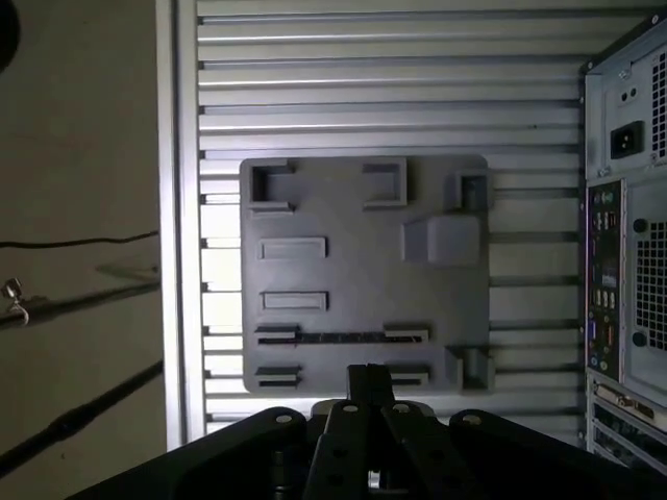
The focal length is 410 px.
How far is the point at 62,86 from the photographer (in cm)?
115.8

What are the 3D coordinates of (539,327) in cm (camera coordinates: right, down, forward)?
(18.4, 6.6, 36.8)

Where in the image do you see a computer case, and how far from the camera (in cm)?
[625, 208], 30.4 cm

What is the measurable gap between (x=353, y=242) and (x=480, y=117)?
15.8 centimetres

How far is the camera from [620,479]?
8.4 centimetres

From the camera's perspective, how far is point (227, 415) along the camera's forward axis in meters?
0.37

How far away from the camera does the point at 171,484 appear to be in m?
0.08

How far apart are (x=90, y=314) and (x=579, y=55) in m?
1.26

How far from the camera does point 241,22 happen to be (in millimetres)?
364

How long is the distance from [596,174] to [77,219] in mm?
1257

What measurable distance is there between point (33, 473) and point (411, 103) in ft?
4.67

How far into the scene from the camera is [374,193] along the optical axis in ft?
1.17

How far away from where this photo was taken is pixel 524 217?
365 millimetres

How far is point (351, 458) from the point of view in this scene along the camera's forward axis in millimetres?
90

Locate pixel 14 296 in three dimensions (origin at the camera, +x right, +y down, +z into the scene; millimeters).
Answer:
(-358, 47, 455)

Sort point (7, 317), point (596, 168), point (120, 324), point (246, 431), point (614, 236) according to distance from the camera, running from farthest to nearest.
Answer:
point (120, 324)
point (7, 317)
point (596, 168)
point (614, 236)
point (246, 431)

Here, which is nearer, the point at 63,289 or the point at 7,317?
the point at 7,317

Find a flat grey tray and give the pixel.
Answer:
(354, 271)

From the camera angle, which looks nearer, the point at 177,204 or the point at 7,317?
the point at 177,204
